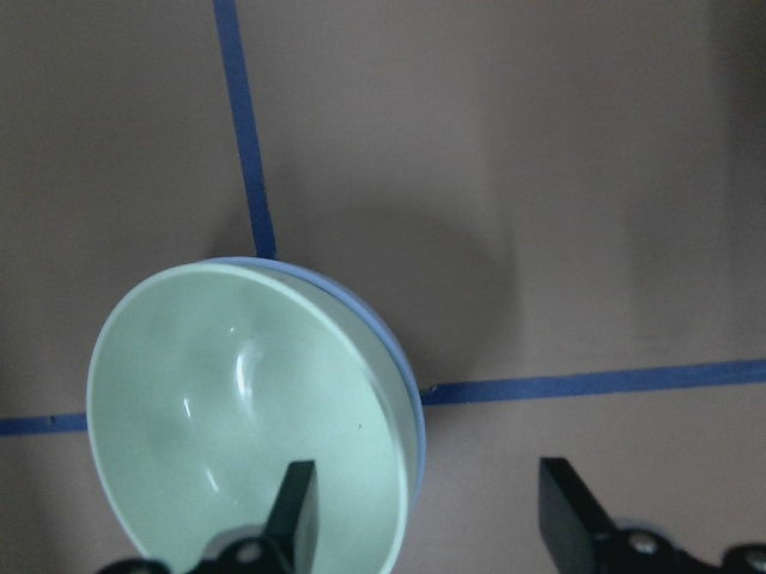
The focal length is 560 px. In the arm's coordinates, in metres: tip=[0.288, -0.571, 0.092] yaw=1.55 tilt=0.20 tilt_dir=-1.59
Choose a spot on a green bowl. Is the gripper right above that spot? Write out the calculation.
Green bowl: at (235, 371)
Where the gripper would land: (453, 390)
Gap right in the image: about -0.095 m
Gap up in the image: about 0.012 m
Image right, in the arm's axes = (cos(yaw), sin(yaw)) = (cos(1.55), sin(1.55)) = (0.021, 1.000)
Image up, in the arm's axes = (-sin(yaw), cos(yaw)) = (-1.000, 0.021)
Move = gap right * image right + gap up * image up = -0.095 * (0.021, 1.000) + 0.012 * (-1.000, 0.021) = (-0.014, -0.095) m
Target = tip + move = (0.288, -0.571) + (-0.014, -0.095) = (0.274, -0.666) m
Length of the move = sqrt((-0.014)^2 + (-0.095)^2) = 0.096 m
Lined up (within 0.02 m)? 0.096 >= 0.02, so no
